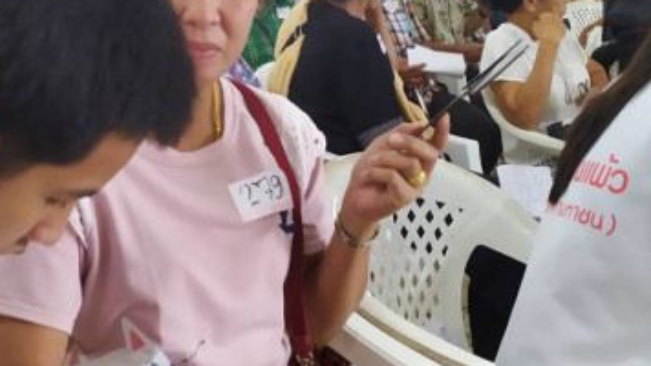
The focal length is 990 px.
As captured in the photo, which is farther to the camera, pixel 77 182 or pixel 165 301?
pixel 165 301

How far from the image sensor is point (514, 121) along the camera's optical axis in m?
3.53

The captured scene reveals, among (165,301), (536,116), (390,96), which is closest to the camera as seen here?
(165,301)

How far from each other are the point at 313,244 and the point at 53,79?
2.84 feet

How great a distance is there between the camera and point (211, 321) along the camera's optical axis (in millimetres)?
1330

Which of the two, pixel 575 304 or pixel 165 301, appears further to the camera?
pixel 575 304

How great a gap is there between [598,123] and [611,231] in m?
0.21

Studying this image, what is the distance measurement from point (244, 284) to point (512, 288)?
1.07 m

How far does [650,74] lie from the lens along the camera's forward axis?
5.42ft

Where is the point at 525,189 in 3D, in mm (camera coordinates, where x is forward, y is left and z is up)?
(2681, -529, -17)

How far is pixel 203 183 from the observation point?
1.37 meters

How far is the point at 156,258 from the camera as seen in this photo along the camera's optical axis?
1290mm

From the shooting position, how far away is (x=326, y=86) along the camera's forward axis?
113 inches

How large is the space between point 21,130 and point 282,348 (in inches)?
31.9

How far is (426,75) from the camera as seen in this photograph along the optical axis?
13.5 feet

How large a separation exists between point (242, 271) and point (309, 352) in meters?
0.22

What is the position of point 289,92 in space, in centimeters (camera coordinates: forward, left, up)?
(295, 11, 27)

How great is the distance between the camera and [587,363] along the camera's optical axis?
1565mm

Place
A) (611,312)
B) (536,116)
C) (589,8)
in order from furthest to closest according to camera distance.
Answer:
(589,8) > (536,116) > (611,312)

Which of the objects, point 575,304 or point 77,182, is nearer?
point 77,182

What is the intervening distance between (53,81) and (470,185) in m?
1.59

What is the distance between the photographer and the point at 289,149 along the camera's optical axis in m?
1.48

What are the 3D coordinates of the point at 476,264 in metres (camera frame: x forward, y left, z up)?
(2.32, -0.35, -0.19)
